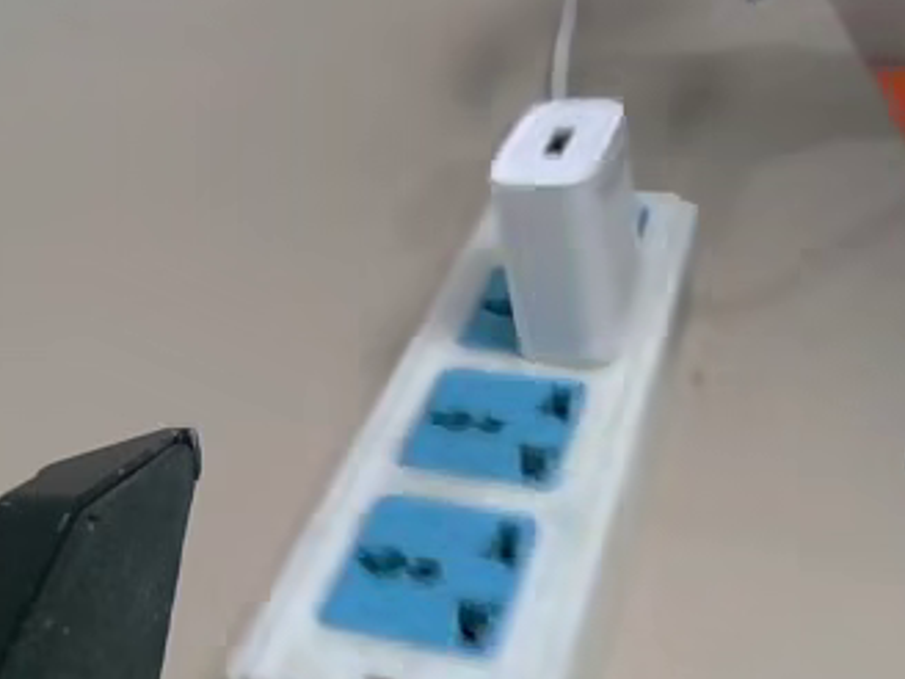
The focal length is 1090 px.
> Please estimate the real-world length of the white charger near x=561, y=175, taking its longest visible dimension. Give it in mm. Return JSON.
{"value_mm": 59}
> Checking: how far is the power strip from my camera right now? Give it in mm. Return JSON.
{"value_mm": 190}
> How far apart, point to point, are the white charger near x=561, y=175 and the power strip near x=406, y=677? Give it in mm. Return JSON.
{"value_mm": 104}
